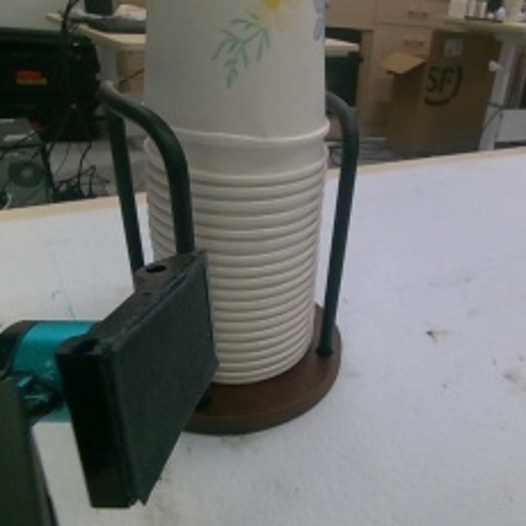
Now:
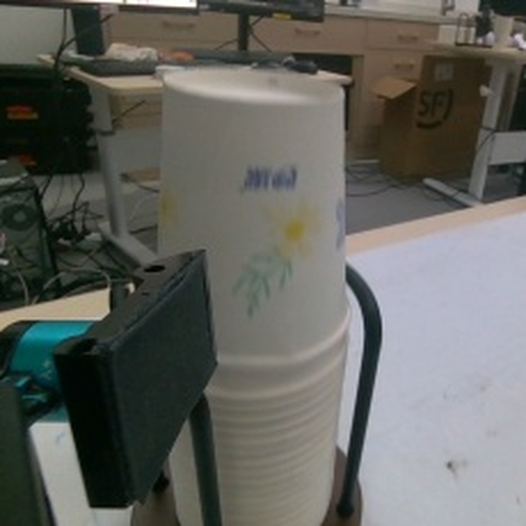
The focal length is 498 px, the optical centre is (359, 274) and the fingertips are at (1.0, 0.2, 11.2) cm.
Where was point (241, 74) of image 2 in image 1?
out of view
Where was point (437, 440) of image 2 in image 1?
[420, 314]
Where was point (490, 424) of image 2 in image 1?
[473, 306]
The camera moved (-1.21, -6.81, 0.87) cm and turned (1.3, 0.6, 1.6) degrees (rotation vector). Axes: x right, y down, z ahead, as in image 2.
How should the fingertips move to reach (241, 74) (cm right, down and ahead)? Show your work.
Same point in image 1: out of view, so can't triangulate
Depth ≈ 14.9 cm
Right of the camera = (x - centre x) · depth / focal length = (241 - 359) · 14.9 / 498 = -3.5 cm
Down from the camera = (y - centre y) · depth / focal length = (74 - 274) · 14.9 / 498 = -6.0 cm
From the fingertips = (right, down, depth) - fingertips = (-3.5, -6.0, 14.9) - (1.0, 0.2, 11.2) = (-4.5, -6.2, 3.7) cm
Between the fingers? no
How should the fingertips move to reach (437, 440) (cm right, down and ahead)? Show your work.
Same point in image 1: (420, 314)
Lens distortion: small
Without the rotation = (420, 314) rotated by (-1.3, -0.6, -1.6) degrees = (416, 324)
Parallax in y = 324 - 440 = -116 px
Pixels from centre = 324 - 274 = 50 px
Depth = (focal length · move down - pixels from centre · move ahead) / parallax = (498 · (-6.81) - 50 · 0.87) / (-116) = (-3391.38 - 43.5) / (-116) = -3434.88 / (-116) = 29.6 cm
Right of the camera = (x - centre x) · depth / focal length = (437 - 359) · 29.6 / 498 = 4.6 cm
Down from the camera = (y - centre y) · depth / focal length = (440 - 274) · 29.6 / 498 = 9.9 cm
From the fingertips = (right, down, depth) - fingertips = (4.6, 9.9, 29.6) - (1.0, 0.2, 11.2) = (3.6, 9.7, 18.4) cm
Between the fingers? no
